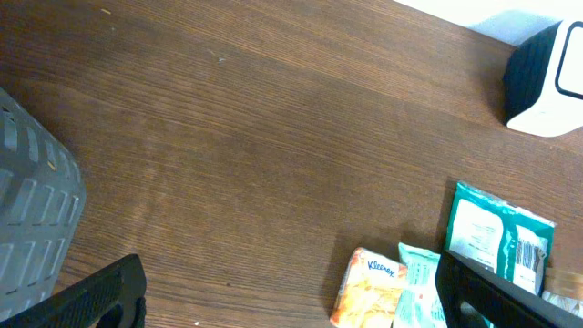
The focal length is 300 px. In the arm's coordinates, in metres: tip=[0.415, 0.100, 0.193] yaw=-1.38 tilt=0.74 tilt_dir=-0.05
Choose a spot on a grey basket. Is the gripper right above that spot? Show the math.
Grey basket: pixel (43, 192)
Spot straight below the gripper: (245, 251)
Offset right in the image ≈ -0.135 m
Offset up in the image ≈ 0.037 m
Image right, in the arm's axes = (cos(yaw), sin(yaw)) = (cos(-1.38), sin(-1.38)) = (0.190, -0.982)
Image up, in the arm's axes = (-sin(yaw), cos(yaw)) = (0.982, 0.190)
Move = offset right * image right + offset up * image up = -0.135 * (0.190, -0.982) + 0.037 * (0.982, 0.190) = (0.011, 0.140) m
New position = tip + move = (0.415, 0.100) + (0.011, 0.140) = (0.426, 0.240) m
Length of the move = sqrt(0.011^2 + 0.140^2) = 0.140 m
Lined up (within 0.02 m)? 0.140 >= 0.02, so no
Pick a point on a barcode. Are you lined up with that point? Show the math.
Barcode: pixel (529, 253)
Spot straight below the gripper: (245, 251)
Offset right in the image ≈ 0.329 m
Offset up in the image ≈ -0.001 m
Image right, in the arm's axes = (cos(yaw), sin(yaw)) = (cos(-1.38), sin(-1.38)) = (0.190, -0.982)
Image up, in the arm's axes = (-sin(yaw), cos(yaw)) = (0.982, 0.190)
Move = offset right * image right + offset up * image up = 0.329 * (0.190, -0.982) + (-0.001) * (0.982, 0.190) = (0.062, -0.323) m
New position = tip + move = (0.415, 0.100) + (0.062, -0.323) = (0.477, -0.223) m
Length of the move = sqrt(0.062^2 + (-0.323)^2) = 0.329 m
Lined up (within 0.02 m)? 0.329 >= 0.02, so no
